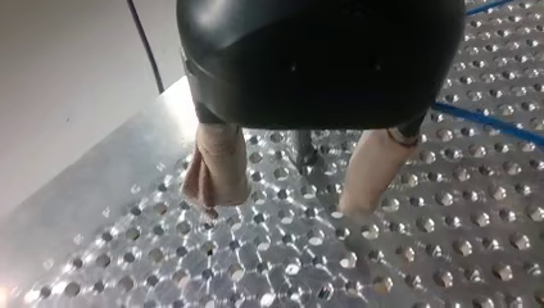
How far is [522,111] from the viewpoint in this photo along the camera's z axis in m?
0.24

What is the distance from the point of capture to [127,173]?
0.24 meters

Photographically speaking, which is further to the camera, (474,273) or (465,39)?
(465,39)

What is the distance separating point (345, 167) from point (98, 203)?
0.15 metres

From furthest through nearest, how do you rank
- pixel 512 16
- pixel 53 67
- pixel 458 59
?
1. pixel 53 67
2. pixel 512 16
3. pixel 458 59

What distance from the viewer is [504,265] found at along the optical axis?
7.40 inches

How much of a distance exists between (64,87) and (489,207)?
3.880 ft

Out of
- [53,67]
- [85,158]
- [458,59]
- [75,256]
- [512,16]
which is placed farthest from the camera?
[53,67]

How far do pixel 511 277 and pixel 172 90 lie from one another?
0.23 metres

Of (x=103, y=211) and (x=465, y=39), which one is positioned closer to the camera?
(x=103, y=211)

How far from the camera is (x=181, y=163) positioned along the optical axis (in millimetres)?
241

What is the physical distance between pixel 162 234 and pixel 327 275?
0.09 m

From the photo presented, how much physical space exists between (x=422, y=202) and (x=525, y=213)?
50 mm

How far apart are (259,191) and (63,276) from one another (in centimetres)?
11.3

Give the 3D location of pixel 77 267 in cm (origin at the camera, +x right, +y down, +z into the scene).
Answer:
(-10.6, 5.4, 20.8)

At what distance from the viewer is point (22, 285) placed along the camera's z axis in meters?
0.20

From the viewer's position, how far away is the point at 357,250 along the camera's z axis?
19.9 cm

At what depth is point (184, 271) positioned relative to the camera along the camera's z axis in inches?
7.94

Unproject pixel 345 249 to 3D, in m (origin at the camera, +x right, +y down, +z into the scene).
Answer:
(0.035, 0.043, 0.200)

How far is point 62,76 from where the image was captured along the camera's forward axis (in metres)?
1.14

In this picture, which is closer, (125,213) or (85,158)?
(125,213)

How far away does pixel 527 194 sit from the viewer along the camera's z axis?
20.8cm

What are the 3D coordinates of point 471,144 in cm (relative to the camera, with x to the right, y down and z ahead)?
(11.4, -1.3, 22.9)
